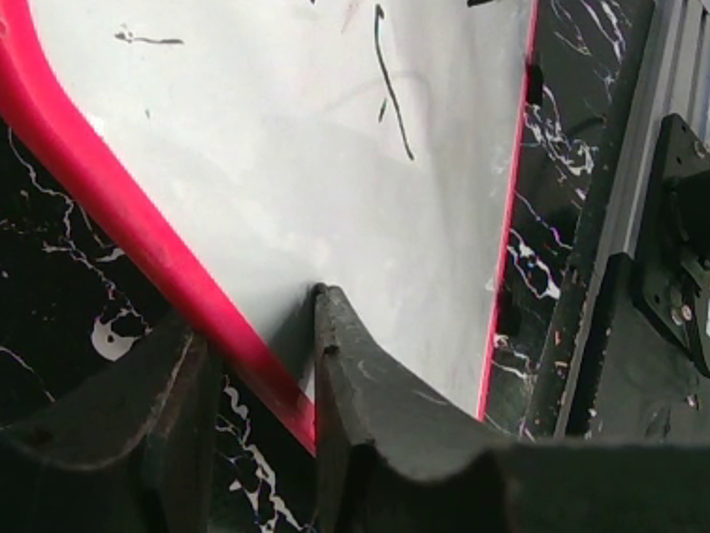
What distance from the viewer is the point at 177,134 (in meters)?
0.098

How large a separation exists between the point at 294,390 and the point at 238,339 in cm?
2.3

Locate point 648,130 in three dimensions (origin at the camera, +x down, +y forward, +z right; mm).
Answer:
(-99, 552, 212)

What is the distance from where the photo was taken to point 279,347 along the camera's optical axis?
131 mm

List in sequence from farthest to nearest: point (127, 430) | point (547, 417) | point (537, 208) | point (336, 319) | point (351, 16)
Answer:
point (537, 208) → point (547, 417) → point (351, 16) → point (336, 319) → point (127, 430)

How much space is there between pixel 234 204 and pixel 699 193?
18.52 inches

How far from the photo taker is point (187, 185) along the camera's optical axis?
10.1cm

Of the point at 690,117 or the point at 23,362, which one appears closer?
the point at 23,362

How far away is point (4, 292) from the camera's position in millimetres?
228

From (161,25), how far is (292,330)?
0.209ft

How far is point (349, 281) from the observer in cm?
16.6

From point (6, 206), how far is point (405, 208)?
0.135m

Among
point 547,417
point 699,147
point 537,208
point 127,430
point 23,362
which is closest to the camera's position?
point 127,430

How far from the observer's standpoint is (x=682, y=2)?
69.3cm

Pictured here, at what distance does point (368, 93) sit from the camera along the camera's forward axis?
16.9 centimetres

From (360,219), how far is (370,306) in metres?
0.022

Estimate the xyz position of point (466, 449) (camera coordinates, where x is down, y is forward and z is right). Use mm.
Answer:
(18, 75, 11)

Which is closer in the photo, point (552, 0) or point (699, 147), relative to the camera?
point (552, 0)

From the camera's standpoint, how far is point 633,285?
47.2 cm

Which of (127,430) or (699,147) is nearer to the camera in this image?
(127,430)

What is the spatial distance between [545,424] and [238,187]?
1.047 feet

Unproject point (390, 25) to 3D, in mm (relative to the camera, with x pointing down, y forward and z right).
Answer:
(-60, 182, 9)

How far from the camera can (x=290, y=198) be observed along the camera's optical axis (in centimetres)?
13.4
